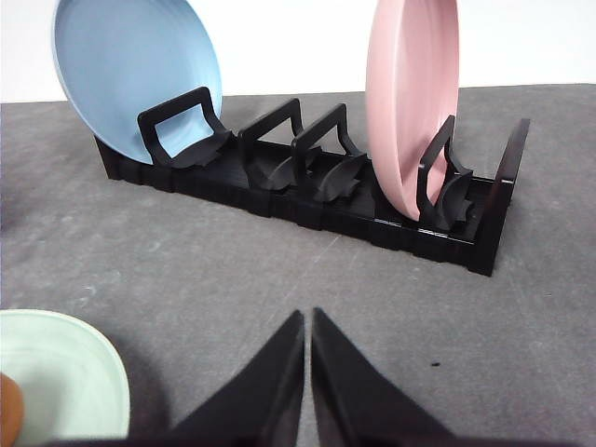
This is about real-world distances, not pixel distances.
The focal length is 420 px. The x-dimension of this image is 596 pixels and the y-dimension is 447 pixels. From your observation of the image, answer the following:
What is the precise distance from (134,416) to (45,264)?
18.0 centimetres

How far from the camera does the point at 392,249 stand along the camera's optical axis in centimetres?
34.2

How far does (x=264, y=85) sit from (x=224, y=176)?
312 millimetres

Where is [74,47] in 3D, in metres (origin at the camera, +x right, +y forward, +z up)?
(-0.212, 0.388, 0.160)

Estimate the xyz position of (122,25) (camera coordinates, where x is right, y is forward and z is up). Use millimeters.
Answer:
(-189, 435, 202)

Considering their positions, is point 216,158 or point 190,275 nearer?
point 190,275

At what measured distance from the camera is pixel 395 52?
0.246 m

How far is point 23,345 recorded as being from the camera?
0.259 m

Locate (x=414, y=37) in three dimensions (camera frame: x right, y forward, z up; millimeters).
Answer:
(89, 347, 151)

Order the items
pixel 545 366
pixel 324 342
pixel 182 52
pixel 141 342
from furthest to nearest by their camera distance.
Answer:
pixel 182 52
pixel 141 342
pixel 545 366
pixel 324 342

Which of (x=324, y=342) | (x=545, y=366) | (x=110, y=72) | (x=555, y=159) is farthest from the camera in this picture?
(x=555, y=159)

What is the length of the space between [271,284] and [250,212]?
104 millimetres

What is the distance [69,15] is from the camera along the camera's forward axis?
0.378 meters

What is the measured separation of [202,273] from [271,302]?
6.6cm

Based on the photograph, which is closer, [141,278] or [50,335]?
[50,335]

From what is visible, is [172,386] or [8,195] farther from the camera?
[8,195]

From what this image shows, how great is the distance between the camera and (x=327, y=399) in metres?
0.088

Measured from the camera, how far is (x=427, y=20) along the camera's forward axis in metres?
0.356

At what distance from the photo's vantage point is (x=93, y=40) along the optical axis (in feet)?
1.337

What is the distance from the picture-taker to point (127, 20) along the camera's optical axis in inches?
17.25

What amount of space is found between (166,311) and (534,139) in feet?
1.506

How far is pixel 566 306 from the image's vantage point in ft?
0.923

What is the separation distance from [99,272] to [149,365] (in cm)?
11.3
